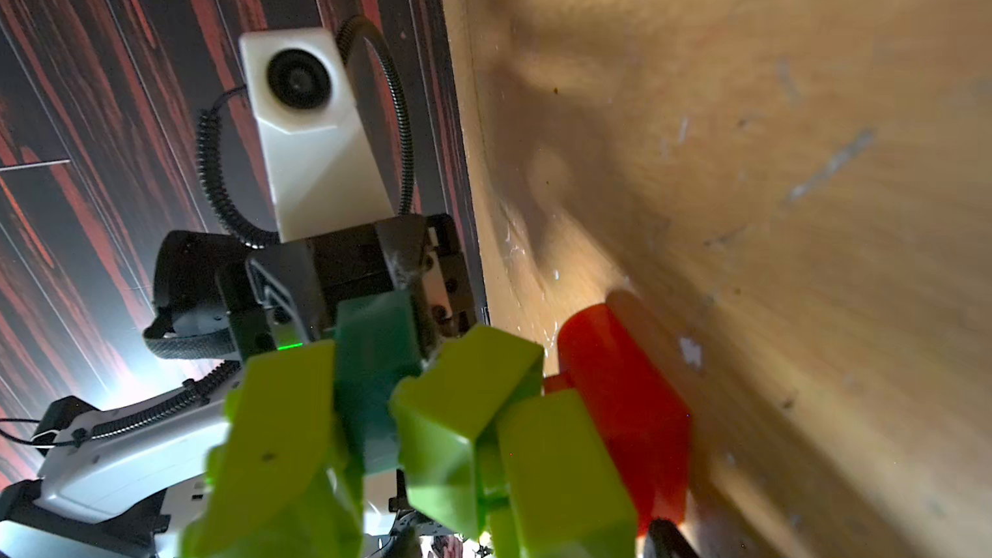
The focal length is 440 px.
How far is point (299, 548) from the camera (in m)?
0.075
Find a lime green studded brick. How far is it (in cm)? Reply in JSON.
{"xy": [273, 543], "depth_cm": 7.1}
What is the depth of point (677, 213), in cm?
7.5
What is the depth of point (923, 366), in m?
0.039
